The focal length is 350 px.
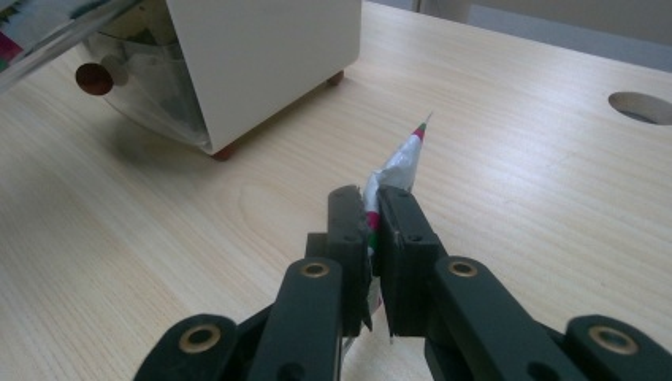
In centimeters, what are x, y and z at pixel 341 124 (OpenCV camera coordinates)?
(0.5, -4.9, 25.1)

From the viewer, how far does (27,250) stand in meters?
0.17

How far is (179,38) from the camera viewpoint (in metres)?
0.15

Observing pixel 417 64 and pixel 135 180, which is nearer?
pixel 135 180

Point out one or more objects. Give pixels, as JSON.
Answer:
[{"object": "sachet", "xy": [393, 170]}]

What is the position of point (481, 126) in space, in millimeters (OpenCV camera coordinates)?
(107, -48, 250)

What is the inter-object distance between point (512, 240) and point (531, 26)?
1.62 meters

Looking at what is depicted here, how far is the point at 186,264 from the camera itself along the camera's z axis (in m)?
0.17

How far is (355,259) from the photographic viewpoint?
81 millimetres

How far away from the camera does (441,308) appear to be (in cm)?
6.8

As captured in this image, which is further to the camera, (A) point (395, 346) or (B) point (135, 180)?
(B) point (135, 180)

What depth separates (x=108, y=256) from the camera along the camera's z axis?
0.565ft

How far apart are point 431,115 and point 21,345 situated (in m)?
0.26

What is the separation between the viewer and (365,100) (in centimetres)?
27.2

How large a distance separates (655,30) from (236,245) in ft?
4.98

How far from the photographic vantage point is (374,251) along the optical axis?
99mm

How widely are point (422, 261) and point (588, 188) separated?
18.6cm

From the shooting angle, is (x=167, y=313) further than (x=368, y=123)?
No
